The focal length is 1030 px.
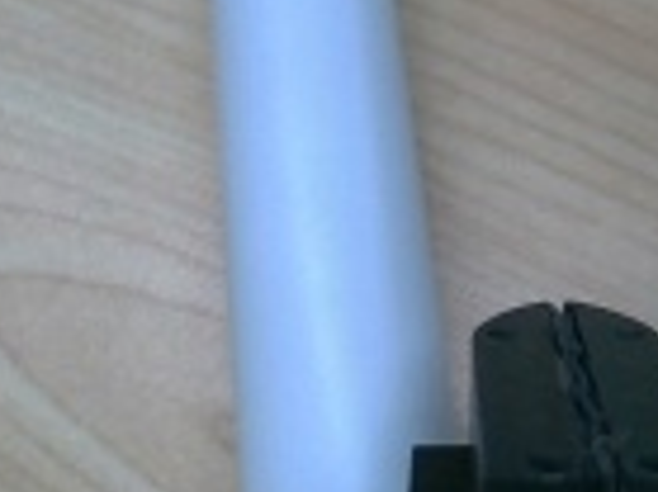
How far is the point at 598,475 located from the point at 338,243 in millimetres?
55

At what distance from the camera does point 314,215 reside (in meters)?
0.127

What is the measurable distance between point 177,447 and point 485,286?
45 mm

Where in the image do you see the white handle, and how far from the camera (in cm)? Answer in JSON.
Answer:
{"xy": [319, 201], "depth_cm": 12.8}

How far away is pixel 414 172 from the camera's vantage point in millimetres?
133

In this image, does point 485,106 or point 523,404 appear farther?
point 485,106

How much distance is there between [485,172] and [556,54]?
0.022 meters

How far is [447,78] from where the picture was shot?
0.150m

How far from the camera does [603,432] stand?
8.2 cm

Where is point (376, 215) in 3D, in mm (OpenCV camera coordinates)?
(6, -4, 127)

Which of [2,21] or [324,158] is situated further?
[2,21]

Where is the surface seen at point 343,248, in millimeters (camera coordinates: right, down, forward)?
(2, 0, 125)

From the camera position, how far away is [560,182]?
0.465ft

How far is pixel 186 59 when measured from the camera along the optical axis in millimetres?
157

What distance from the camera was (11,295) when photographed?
14.5cm

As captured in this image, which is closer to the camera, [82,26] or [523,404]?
[523,404]

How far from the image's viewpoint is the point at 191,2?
0.528 feet
